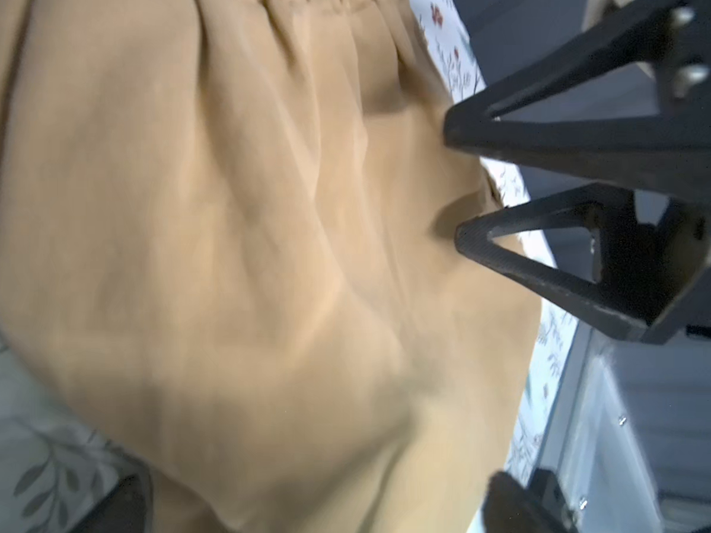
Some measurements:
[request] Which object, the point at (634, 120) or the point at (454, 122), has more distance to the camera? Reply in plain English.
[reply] The point at (454, 122).
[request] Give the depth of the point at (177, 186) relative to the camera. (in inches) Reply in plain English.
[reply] Its depth is about 3.5 in.
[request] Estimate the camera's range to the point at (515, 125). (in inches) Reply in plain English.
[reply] Somewhere near 5.1 in.
